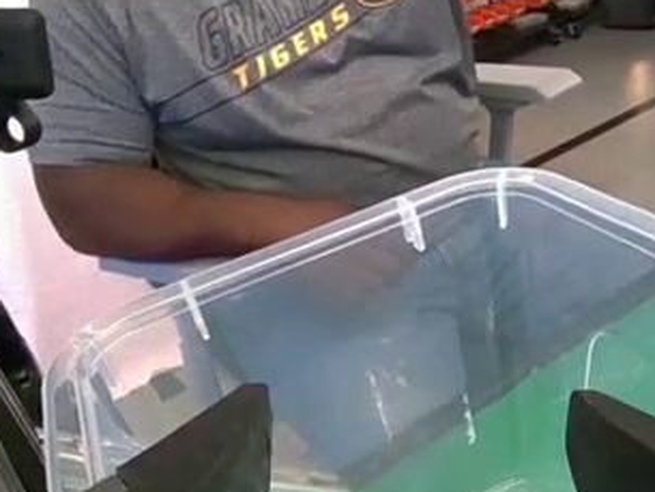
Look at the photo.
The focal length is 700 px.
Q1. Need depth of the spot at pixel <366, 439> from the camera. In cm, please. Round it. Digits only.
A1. 32

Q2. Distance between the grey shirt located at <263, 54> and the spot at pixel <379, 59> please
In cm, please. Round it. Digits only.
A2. 10

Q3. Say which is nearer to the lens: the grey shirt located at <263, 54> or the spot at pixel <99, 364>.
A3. spot at pixel <99, 364>

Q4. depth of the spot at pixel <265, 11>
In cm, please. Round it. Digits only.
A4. 58

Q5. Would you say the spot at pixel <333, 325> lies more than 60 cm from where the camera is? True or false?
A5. False

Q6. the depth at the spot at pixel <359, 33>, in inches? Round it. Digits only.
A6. 23

